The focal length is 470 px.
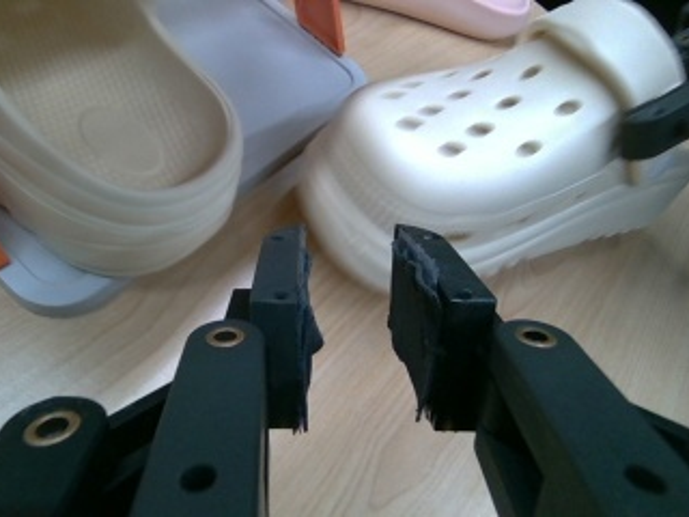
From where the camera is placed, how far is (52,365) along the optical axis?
0.560 ft

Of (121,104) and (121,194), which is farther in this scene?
(121,104)

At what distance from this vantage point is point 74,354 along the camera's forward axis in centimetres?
17.6

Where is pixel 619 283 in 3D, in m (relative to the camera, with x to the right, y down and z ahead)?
(0.178, 0.016, 0.320)

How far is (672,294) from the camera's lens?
1.105 ft

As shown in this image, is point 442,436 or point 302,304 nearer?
point 302,304

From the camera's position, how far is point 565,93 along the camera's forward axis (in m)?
0.203

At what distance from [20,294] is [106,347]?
0.125 feet

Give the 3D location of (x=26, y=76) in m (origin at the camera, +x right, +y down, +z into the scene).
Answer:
(-0.132, -0.076, 0.182)

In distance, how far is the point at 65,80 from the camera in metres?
0.187

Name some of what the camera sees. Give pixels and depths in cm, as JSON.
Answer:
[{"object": "clog", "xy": [494, 162], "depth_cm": 19.1}]

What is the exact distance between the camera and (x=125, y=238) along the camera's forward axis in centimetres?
16.0

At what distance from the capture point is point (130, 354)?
7.24 inches

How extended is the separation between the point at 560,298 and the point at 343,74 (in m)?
0.194

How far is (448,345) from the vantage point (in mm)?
83

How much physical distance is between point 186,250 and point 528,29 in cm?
18.6

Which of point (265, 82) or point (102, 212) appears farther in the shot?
point (265, 82)

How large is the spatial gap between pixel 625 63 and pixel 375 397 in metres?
0.174
